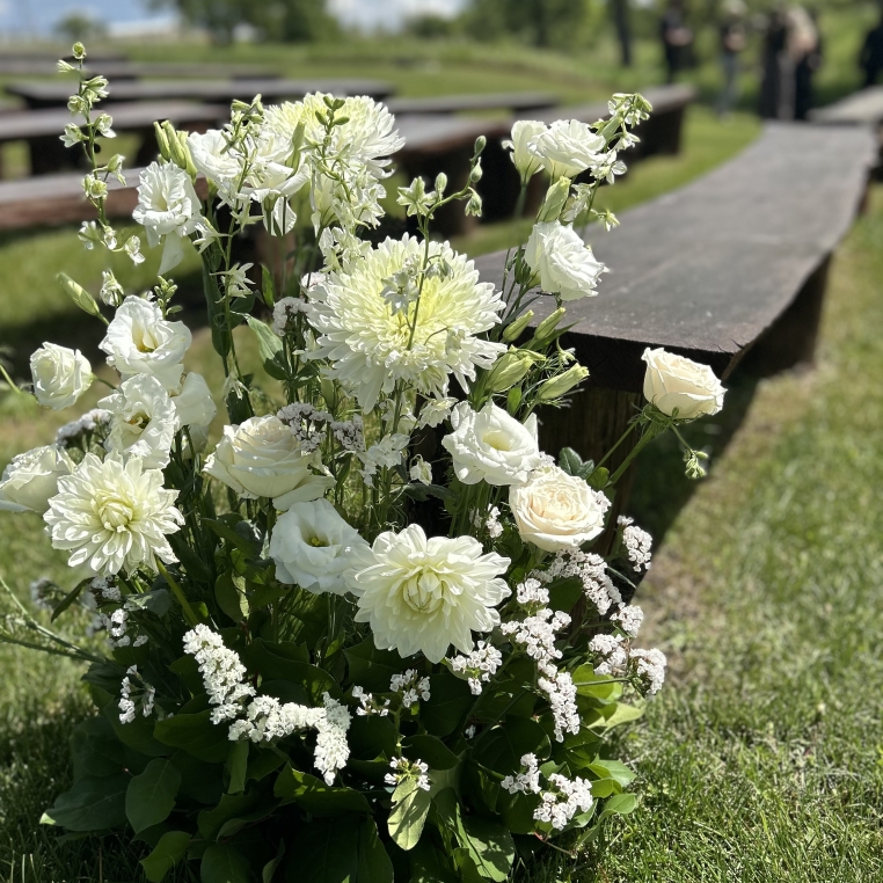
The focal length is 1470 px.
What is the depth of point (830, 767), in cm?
160.4
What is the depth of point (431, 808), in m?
1.354
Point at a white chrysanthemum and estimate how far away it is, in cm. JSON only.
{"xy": [387, 330], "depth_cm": 116.1}
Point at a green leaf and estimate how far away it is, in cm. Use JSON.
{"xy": [374, 880], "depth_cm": 132.7}
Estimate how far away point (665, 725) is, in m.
1.690
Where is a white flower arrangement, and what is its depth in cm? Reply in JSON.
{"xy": [326, 527], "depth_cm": 123.7}
